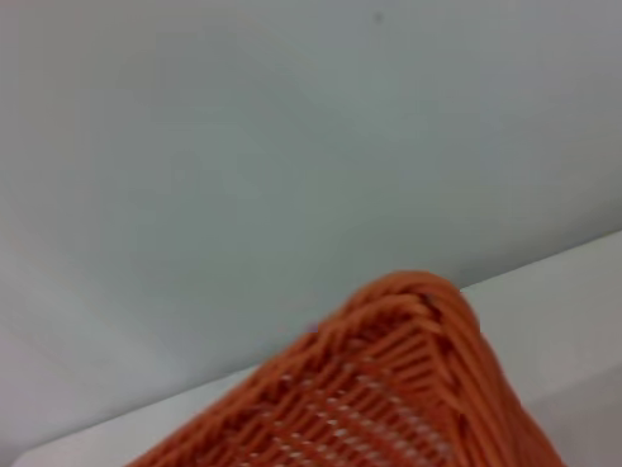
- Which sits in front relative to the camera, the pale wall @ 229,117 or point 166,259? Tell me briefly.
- the pale wall @ 229,117
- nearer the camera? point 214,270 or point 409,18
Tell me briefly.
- It looks like point 409,18 is nearer.
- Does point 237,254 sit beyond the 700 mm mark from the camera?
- No
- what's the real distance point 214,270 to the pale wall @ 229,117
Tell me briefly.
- It comes to 123 mm.
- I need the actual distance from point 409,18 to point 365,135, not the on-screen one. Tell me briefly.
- 68 mm or so.
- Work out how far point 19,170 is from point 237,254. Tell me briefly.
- That's roughly 129 mm.
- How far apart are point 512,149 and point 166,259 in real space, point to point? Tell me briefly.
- Roughly 217 mm.
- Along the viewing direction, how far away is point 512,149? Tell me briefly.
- It's roughly 379 mm from the lens.
